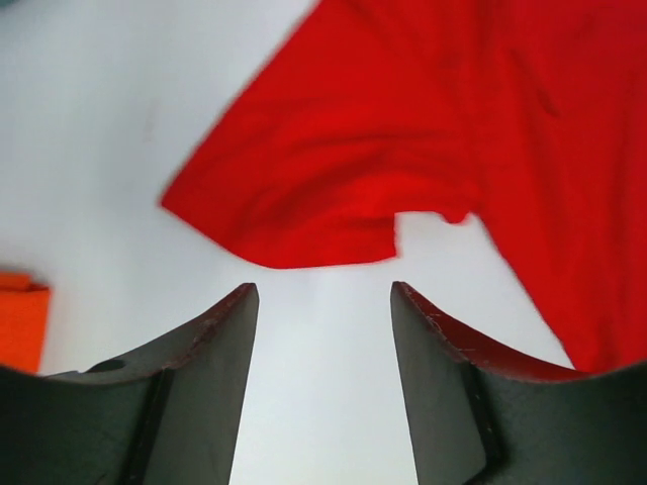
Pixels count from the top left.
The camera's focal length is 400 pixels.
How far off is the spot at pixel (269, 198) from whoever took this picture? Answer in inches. 9.7
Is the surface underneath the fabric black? No, it's white.
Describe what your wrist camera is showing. A large piece of bright red fabric, which looks like a garment, lies across a pale surface and runs out of view at the top and right. My two dark gripper fingers reach in from the bottom, and part of an orange item shows at the left edge.
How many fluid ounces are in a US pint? 16 US fluid ounces.
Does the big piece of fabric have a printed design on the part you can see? No, the visible part is plain, with only soft creases and folds.
